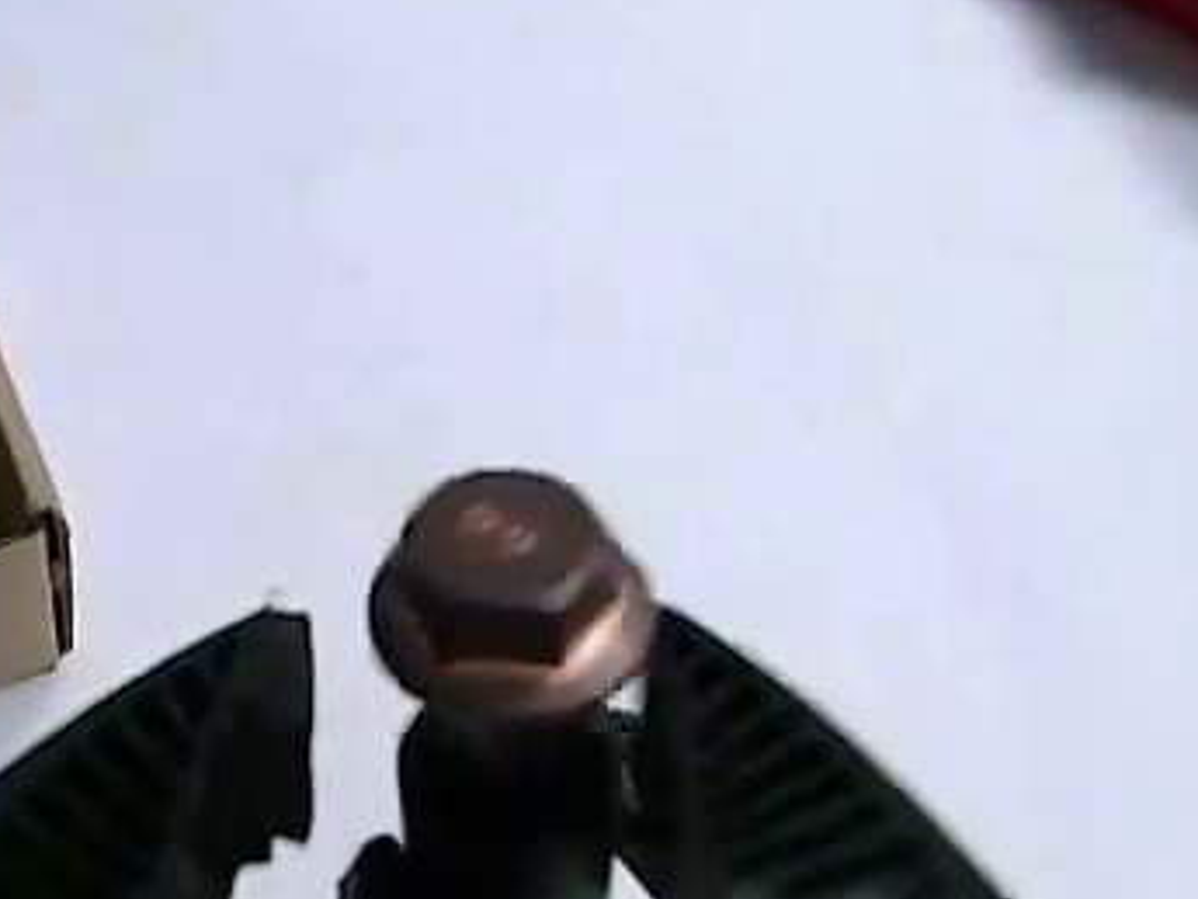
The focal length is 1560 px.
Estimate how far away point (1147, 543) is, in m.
0.333
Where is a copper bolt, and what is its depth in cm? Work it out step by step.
Pixel: (512, 609)
Endpoints: (423, 505), (585, 708)
Size in pixels = √((585 − 423)² + (708 − 505)²) = 260 px
Real size ≈ 1.9 cm
Distance = focal length × real size / size in pixels = 1560 × 1.9 / 260 = 11.4 cm
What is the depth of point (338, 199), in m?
0.356
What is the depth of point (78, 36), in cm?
37.1
